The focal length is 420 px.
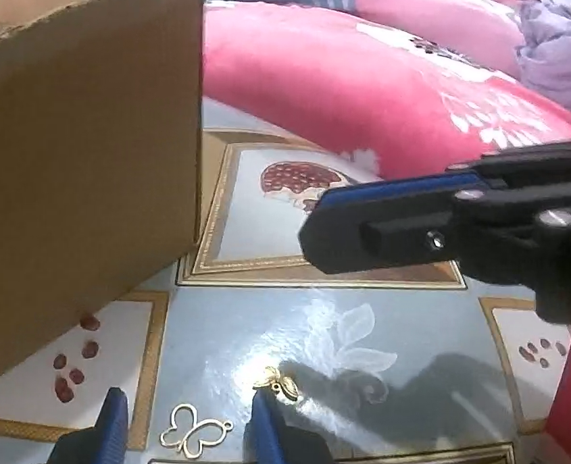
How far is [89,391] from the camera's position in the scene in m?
0.114

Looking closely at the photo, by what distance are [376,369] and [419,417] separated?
24 millimetres

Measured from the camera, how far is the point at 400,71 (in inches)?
12.96

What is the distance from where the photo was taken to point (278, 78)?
1.108ft

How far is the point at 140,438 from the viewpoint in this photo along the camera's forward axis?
4.15 inches

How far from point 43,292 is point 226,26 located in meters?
0.368

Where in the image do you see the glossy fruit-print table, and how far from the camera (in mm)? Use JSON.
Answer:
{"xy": [255, 329], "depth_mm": 145}

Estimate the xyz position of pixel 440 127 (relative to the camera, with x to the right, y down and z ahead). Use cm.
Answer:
(11.6, -7.8, 28.4)

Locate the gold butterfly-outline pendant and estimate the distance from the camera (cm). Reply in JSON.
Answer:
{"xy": [194, 427], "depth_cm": 11.2}

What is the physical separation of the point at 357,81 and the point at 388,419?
0.864 ft

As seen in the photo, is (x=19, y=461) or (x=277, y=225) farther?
(x=277, y=225)

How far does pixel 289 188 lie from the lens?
216 millimetres

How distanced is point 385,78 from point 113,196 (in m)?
0.266

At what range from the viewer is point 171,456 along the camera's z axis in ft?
0.339

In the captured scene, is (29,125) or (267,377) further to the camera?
(267,377)

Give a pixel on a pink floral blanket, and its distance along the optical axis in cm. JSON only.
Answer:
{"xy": [357, 85], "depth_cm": 31.4}

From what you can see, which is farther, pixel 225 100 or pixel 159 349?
pixel 225 100

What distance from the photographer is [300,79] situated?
32.9 centimetres

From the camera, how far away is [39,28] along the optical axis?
0.075m

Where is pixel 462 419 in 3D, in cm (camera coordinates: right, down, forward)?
(6.7, 6.2, 12.8)
